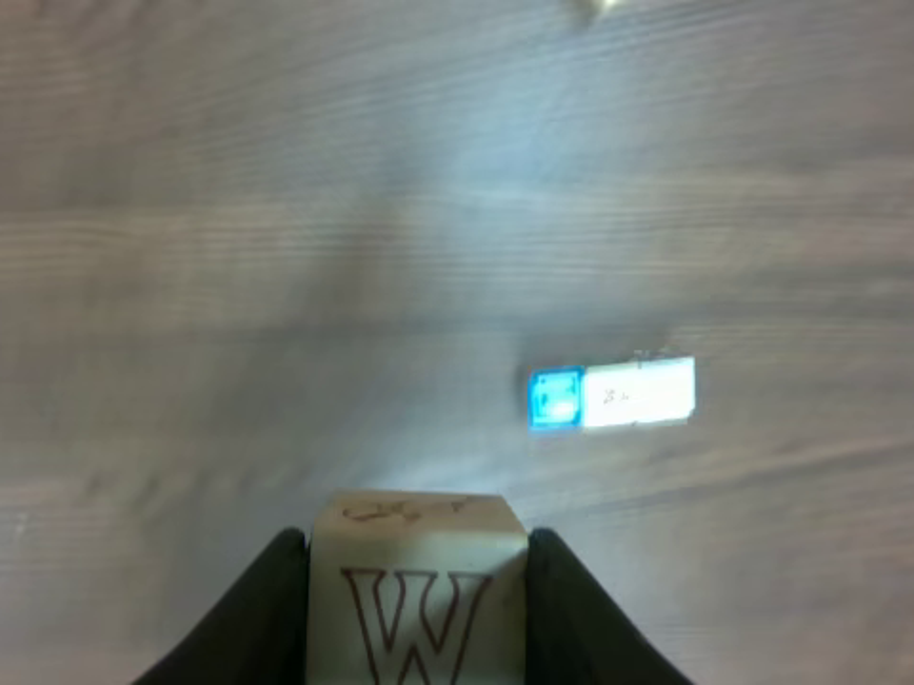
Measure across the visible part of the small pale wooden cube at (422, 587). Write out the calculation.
Actual span ≈ 2.9 cm
Endpoints: (311, 587), (522, 587)
Span in pixels = 522 - 311 = 211 px
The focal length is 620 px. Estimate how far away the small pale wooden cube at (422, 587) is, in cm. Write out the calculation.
Distance from the camera = focal length × actual span / span in pixels = 620 × 2.9 / 211 = 8.5 cm
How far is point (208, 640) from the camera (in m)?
0.06
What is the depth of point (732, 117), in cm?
34.4
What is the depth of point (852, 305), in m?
0.36
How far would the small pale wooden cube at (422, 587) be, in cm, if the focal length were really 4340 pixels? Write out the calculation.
Distance from the camera = focal length × actual span / span in pixels = 4340 × 2.9 / 211 = 59.6 cm
